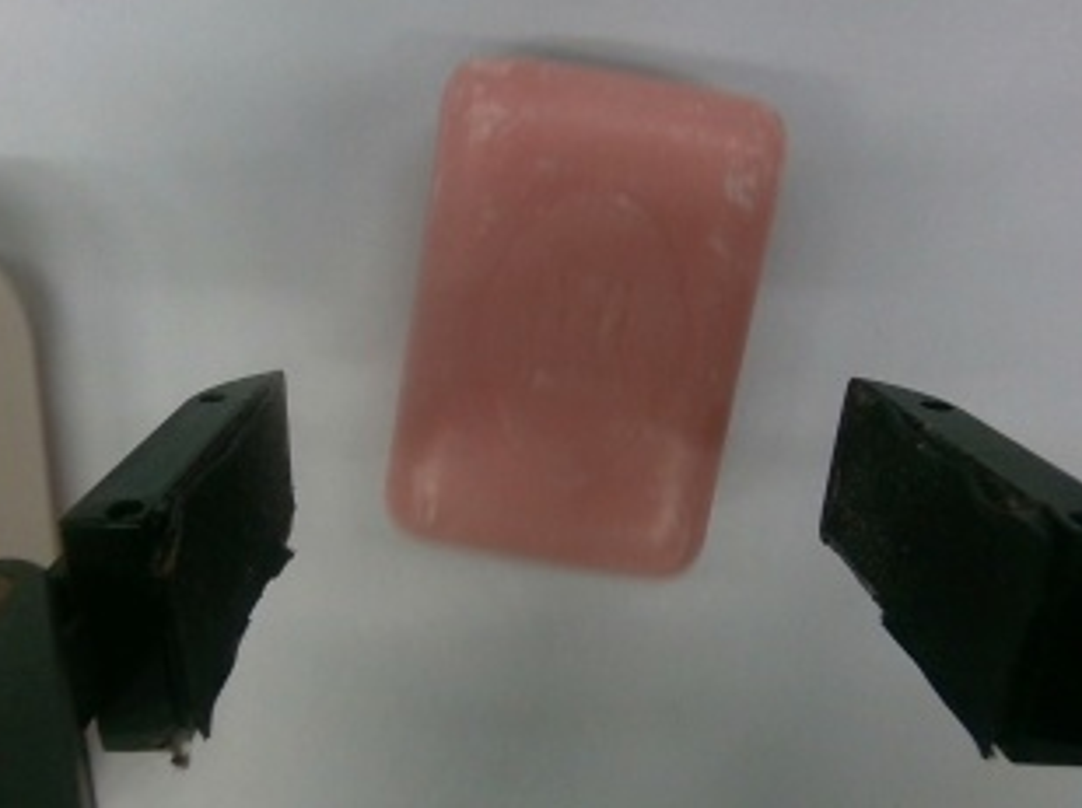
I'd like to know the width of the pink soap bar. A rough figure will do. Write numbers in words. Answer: Five centimetres.
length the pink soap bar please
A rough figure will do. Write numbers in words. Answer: Eight centimetres.
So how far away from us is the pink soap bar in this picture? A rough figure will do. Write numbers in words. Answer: Twelve centimetres.
